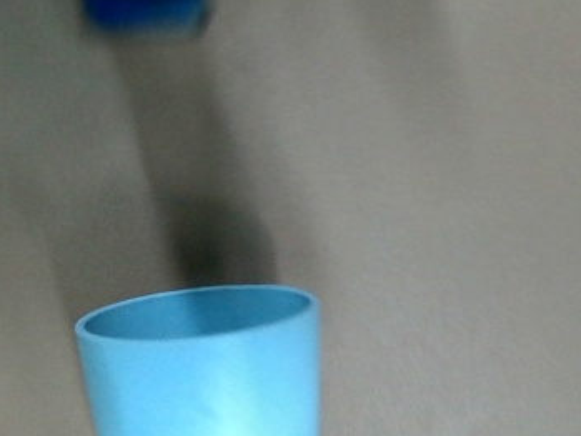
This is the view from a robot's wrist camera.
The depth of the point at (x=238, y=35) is twenty-six centimetres.
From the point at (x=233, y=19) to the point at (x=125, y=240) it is nine centimetres.
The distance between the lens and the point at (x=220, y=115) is twenty-six centimetres.
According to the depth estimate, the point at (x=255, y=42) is twenty-six centimetres from the camera.
